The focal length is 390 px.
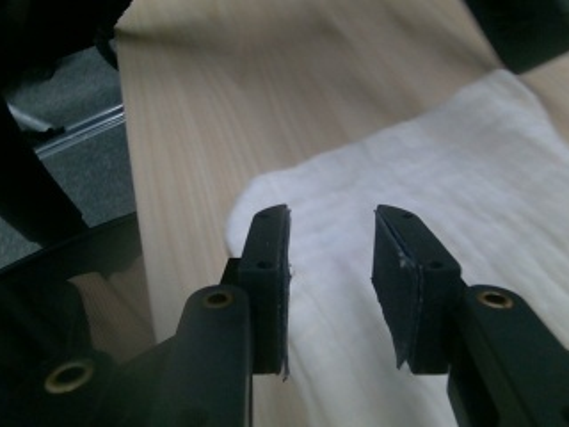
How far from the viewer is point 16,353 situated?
9.30 inches

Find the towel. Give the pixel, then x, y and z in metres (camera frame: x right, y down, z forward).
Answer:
[475, 198], at (0.078, -0.006, 0.154)

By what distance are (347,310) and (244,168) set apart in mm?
86

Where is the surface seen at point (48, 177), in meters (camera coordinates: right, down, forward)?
(-0.230, -0.036, 0.382)

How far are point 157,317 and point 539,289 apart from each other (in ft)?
0.48

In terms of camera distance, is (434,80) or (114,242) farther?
(114,242)

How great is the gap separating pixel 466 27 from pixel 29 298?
1.074 ft

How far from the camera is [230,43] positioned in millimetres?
242

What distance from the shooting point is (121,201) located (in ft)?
3.60

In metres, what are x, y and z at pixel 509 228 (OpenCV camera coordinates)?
(0.087, 0.006, 0.145)

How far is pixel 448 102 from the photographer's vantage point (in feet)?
0.60

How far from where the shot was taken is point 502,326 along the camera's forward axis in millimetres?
60

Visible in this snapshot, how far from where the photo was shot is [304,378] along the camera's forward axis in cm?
13.6

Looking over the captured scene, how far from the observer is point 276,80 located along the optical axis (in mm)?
215

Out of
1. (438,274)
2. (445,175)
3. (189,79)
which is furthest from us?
(189,79)

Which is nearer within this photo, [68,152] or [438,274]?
[438,274]

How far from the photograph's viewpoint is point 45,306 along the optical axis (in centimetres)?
26.8

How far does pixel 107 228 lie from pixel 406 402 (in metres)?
0.34
